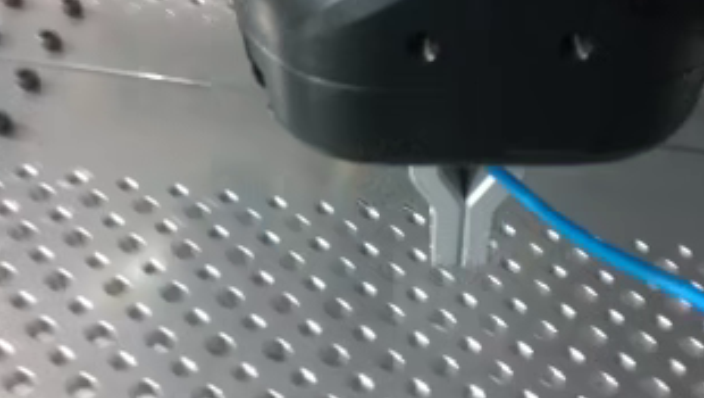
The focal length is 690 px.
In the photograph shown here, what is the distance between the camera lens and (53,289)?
25.7 cm

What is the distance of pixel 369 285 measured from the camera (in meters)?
0.270

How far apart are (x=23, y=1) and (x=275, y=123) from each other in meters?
0.153

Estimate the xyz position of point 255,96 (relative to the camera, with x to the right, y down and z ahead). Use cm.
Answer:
(-4.6, -4.9, 34.0)

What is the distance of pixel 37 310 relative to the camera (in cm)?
25.1

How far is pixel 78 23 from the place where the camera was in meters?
0.364

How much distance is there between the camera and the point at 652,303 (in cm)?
27.6

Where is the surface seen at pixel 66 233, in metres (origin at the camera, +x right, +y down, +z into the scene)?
(-0.108, 0.013, 0.274)

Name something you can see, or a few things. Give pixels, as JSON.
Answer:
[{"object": "black housing", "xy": [487, 23]}]

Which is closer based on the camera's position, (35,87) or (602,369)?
(602,369)

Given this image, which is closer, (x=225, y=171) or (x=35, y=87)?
(x=225, y=171)

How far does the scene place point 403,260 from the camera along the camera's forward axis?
0.280m

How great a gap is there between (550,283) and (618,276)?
32 mm

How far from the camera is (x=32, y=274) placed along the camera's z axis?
26.1 cm

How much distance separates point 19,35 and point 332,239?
193 mm

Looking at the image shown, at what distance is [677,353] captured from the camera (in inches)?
10.24

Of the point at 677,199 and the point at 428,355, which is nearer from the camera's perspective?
the point at 428,355

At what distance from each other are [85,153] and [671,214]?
26.3cm
